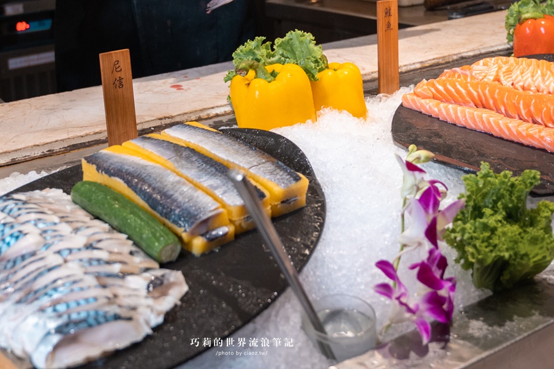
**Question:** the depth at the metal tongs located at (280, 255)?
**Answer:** about 34.0in

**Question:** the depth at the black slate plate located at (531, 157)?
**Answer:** about 46.0in

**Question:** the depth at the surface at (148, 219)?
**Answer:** about 38.3in

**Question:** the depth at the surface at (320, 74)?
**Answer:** about 52.5in

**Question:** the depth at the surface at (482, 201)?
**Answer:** about 37.5in

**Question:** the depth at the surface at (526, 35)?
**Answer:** about 62.3in

